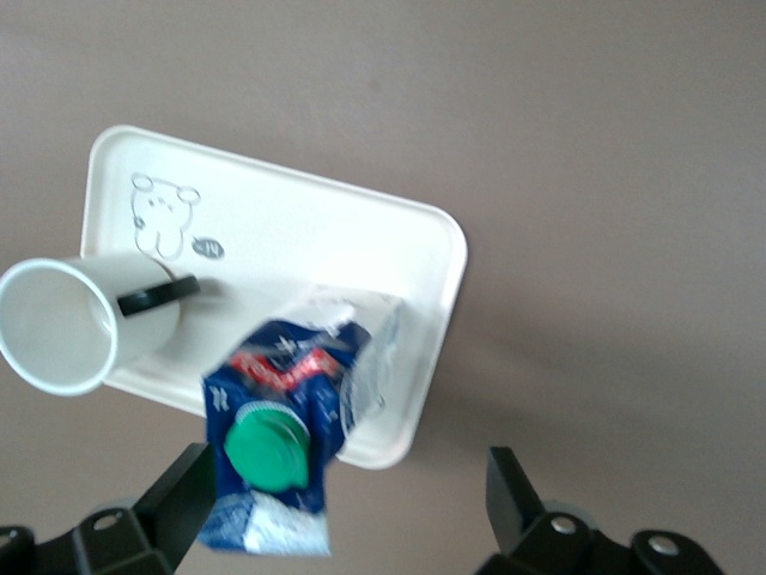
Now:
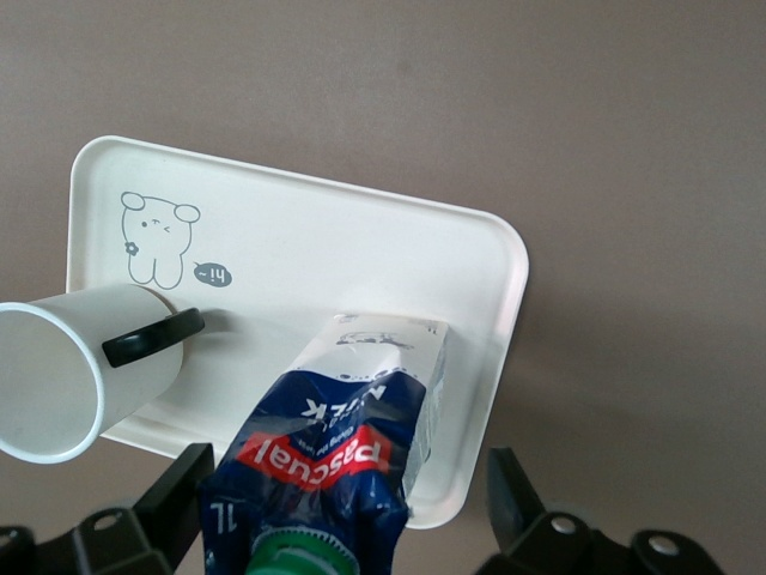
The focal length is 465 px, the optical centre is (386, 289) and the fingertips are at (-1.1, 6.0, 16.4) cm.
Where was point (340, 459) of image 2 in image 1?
[300, 370]
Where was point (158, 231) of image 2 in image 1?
[163, 210]
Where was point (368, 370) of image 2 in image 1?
[328, 321]
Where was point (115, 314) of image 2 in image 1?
[126, 275]
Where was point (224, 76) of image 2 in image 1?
[224, 82]
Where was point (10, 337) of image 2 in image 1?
[37, 289]
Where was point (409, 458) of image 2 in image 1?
[354, 383]
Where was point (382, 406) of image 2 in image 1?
[335, 341]
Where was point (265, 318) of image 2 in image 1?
[250, 286]
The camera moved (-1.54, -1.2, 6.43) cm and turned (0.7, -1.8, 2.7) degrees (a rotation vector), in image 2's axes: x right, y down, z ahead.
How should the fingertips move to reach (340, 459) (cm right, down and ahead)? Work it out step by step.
Match in image 1: (300, 370)
Lens distortion: small
Corrected for the turn = (300, 370) rotated by (-0.7, 1.8, -2.7) degrees = (319, 379)
Parallax in y = 379 - 459 = -80 px
Pixels from centre = 379 - 289 = 90 px
Depth = (focal length * move down - pixels from centre * move ahead) / parallax = (465 * (-1.2) - 90 * 6.43) / (-80) = (-558 - 578.7) / (-80) = -1136.7 / (-80) = 14.2 cm
Right of the camera = (x - centre x) * depth / focal length = (340 - 386) * 14.2 / 465 = -1.4 cm
Down from the camera = (y - centre y) * depth / focal length = (459 - 289) * 14.2 / 465 = 5.2 cm
From the fingertips = (right, down, depth) - fingertips = (-1.4, 5.2, 14.2) - (-1.1, 6.0, 16.4) = (-0.3, -0.8, -2.2) cm
Between the fingers? yes
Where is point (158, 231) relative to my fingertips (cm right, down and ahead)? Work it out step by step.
Match in image 1: (163, 210)
Lens distortion: small
Corrected for the turn = (163, 210) rotated by (-0.7, 1.8, -2.7) degrees = (178, 227)
Parallax in x = 178 - 158 = 20 px
Pixels from centre = 178 - 386 = -208 px
Depth = (focal length * move right - pixels from centre * move ahead) / parallax = (465 * (-1.54) - (-208) * 6.43) / 20 = (-716.1 - (-1337.44)) / 20 = 621.34 / 20 = 31.1 cm
Right of the camera = (x - centre x) * depth / focal length = (158 - 386) * 31.1 / 465 = -15.2 cm
Down from the camera = (y - centre y) * depth / focal length = (231 - 289) * 31.1 / 465 = -3.9 cm
From the fingertips = (right, down, depth) - fingertips = (-15.2, -3.9, 31.1) - (-1.1, 6.0, 16.4) = (-14.1, -9.9, 14.7) cm
Between the fingers? no
